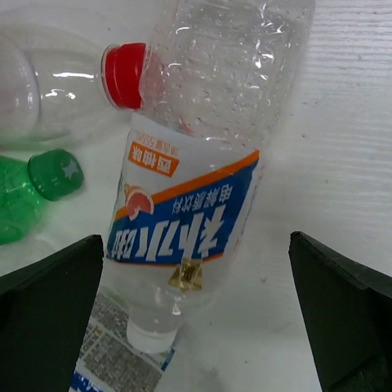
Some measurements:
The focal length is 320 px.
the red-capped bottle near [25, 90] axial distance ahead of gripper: 2.8 in
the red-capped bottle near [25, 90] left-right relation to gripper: left
